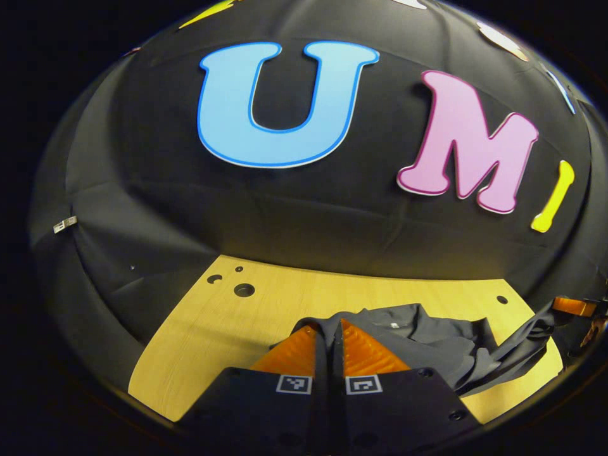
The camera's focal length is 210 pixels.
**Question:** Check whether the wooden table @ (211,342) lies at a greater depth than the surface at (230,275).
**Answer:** Nope.

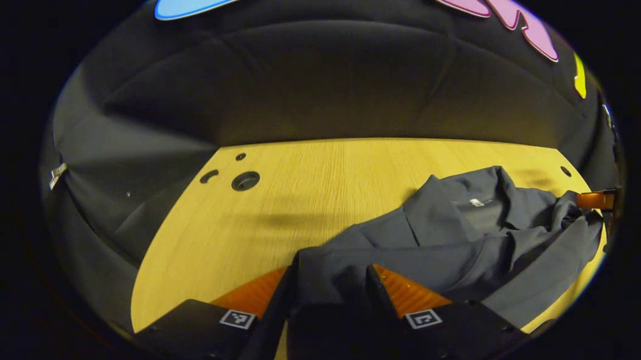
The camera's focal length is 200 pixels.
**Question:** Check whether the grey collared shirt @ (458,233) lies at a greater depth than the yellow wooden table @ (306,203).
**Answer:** Nope.

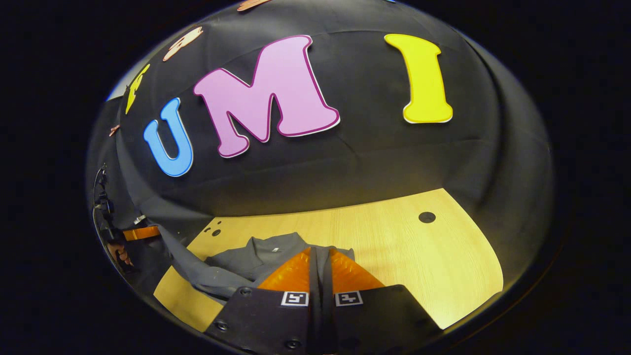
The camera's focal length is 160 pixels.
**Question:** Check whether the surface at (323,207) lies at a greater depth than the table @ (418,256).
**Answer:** Yep.

